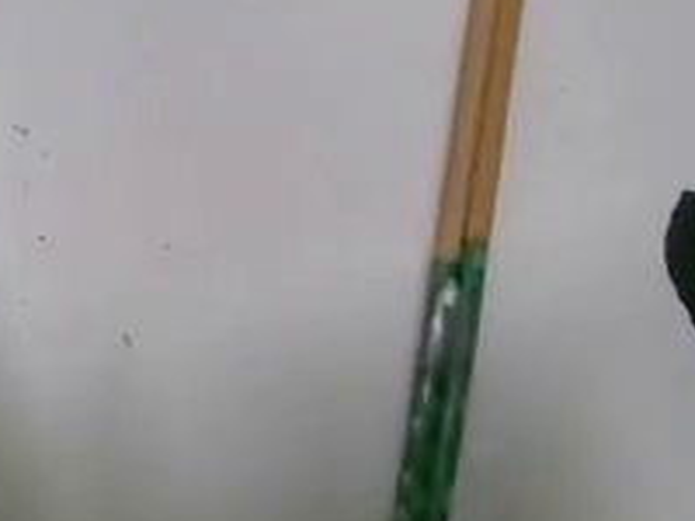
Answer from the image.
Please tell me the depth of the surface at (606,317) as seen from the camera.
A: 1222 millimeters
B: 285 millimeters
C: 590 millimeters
B
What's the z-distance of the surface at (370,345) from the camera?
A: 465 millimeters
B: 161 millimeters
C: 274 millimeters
C
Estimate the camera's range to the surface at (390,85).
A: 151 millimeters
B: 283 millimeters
B
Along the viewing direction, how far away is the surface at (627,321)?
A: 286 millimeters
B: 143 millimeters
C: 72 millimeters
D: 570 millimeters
A
